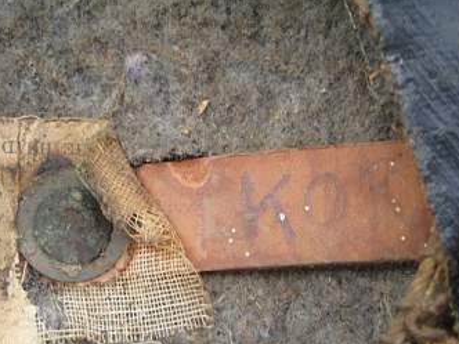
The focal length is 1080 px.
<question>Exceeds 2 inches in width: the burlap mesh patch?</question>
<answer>no</answer>
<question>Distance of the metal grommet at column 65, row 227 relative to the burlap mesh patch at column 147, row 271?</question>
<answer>0.8 inches</answer>
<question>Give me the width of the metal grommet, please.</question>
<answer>1.0 inches</answer>
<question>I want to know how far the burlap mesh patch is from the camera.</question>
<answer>9.1 inches</answer>
